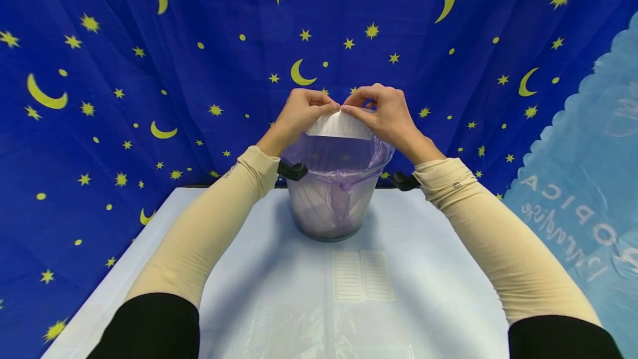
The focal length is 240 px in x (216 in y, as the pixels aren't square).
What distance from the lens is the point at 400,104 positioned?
1.198ft

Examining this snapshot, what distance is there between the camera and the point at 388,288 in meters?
0.548

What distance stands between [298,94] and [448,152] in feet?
2.102

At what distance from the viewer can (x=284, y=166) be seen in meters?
0.390

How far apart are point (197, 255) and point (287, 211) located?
46.1cm

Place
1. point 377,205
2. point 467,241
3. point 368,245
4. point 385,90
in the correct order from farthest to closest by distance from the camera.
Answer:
point 377,205
point 368,245
point 385,90
point 467,241

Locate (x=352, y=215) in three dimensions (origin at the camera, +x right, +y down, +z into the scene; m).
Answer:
(0.083, 0.105, 0.614)

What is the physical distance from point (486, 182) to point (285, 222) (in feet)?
2.072

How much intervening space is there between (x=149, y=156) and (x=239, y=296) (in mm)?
528

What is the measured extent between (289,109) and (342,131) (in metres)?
0.111

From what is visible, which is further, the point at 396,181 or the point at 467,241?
the point at 396,181

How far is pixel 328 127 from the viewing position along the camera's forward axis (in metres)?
0.440

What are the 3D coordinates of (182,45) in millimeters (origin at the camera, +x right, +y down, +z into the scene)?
(-335, -362, 570)

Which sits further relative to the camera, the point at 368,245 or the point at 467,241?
the point at 368,245

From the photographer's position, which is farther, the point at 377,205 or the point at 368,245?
the point at 377,205

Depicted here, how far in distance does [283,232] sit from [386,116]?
462mm

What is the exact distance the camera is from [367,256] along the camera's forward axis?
0.613 metres

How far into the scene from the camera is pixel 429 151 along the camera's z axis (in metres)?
0.348

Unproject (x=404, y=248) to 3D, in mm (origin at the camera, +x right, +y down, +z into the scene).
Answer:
(229, 208, 643)

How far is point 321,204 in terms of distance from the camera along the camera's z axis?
55.5 centimetres

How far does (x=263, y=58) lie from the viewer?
1.927 ft

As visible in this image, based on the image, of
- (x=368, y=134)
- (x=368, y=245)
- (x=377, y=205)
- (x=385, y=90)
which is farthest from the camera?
(x=377, y=205)

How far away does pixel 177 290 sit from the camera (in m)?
0.258
